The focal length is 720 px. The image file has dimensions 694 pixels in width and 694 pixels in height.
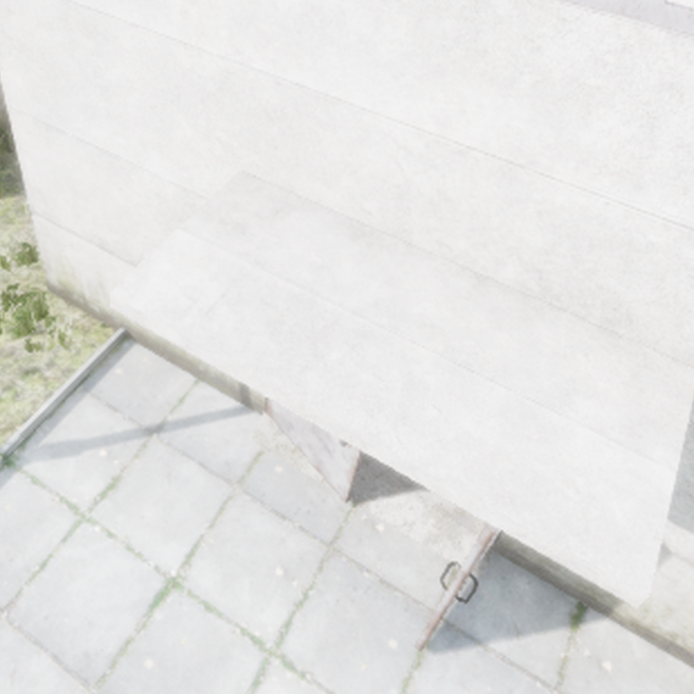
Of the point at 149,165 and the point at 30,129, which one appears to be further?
the point at 30,129

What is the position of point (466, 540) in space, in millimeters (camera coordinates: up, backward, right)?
(-1646, -7048, 988)

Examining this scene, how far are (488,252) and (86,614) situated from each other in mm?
4397

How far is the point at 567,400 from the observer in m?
4.36

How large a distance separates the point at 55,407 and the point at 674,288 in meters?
5.63

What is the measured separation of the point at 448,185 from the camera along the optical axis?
14.7ft

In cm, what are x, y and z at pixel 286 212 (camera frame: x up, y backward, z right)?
(97, -500, -44)

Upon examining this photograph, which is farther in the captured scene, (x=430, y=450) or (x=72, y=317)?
(x=72, y=317)

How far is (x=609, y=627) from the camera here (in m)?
6.89

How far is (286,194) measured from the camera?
5115mm

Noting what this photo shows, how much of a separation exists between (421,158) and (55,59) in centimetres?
317

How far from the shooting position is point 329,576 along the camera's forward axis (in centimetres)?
671

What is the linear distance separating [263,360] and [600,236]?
2.03 meters

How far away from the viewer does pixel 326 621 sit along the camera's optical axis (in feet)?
21.3

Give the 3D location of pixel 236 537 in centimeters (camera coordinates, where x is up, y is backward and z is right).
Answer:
(-166, -676, -104)

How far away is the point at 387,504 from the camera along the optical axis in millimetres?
7151

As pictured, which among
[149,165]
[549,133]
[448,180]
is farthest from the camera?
[149,165]

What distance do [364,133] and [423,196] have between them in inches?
21.7

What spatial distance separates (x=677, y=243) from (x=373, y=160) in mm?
1754

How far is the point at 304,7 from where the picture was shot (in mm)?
4021

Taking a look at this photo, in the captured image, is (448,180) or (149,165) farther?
(149,165)

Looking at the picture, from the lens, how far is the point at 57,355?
757 cm

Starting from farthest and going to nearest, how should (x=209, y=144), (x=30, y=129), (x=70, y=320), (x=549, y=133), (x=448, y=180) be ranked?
(x=70, y=320)
(x=30, y=129)
(x=209, y=144)
(x=448, y=180)
(x=549, y=133)
